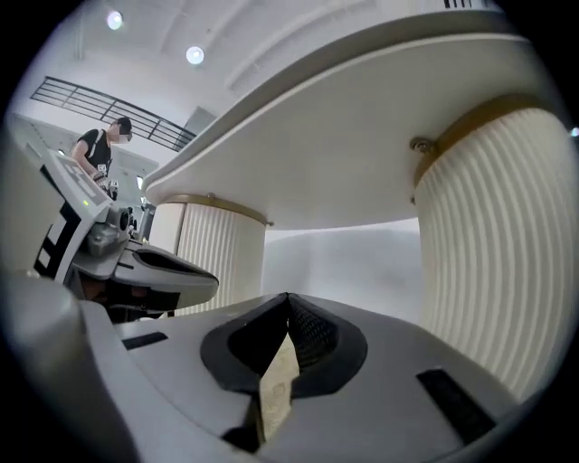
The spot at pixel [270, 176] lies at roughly 24.2 cm from the camera.
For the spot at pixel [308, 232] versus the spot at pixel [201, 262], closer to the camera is the spot at pixel [201, 262].
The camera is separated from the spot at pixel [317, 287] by 59.5 cm.
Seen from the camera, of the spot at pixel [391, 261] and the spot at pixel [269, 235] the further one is the spot at pixel [269, 235].
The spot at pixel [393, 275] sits 41.7 cm from the camera.
